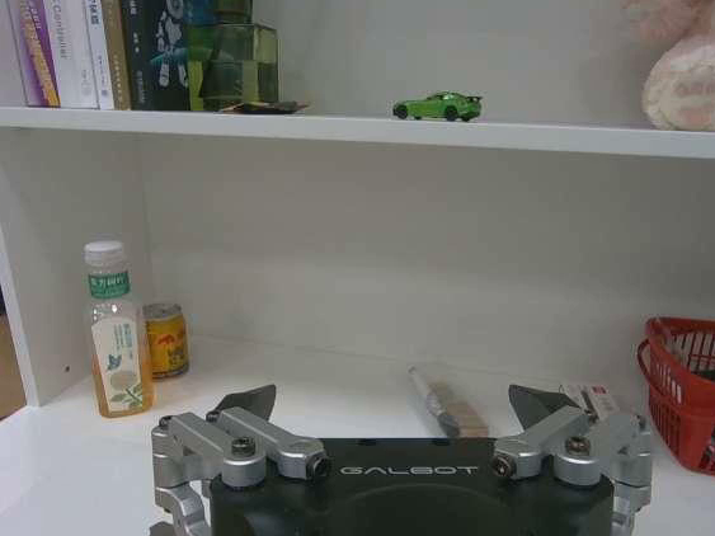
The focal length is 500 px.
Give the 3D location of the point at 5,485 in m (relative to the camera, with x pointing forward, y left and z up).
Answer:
(0.478, 0.339, -0.210)

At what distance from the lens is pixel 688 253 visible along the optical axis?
1.968ft

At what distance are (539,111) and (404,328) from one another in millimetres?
338

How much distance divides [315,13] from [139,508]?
22.88 inches

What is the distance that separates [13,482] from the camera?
1.589ft

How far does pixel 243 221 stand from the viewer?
28.93 inches

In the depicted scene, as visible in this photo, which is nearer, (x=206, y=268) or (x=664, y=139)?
(x=664, y=139)

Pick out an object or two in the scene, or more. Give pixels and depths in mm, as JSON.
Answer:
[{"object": "can", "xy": [165, 339], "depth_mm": 650}, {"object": "green toy car", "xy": [437, 106], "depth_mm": 446}, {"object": "bottle", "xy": [117, 329], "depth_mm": 557}]

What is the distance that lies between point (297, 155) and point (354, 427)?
1.197 feet

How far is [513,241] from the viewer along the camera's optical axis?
2.126 feet

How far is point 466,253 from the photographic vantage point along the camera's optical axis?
2.190ft

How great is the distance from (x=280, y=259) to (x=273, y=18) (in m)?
0.321

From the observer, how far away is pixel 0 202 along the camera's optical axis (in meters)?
0.534

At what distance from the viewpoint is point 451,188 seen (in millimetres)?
648

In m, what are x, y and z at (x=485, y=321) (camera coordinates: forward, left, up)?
(0.688, -0.178, -0.075)

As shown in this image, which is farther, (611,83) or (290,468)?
(611,83)

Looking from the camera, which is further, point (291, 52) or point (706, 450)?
point (291, 52)

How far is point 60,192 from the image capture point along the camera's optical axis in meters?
0.608
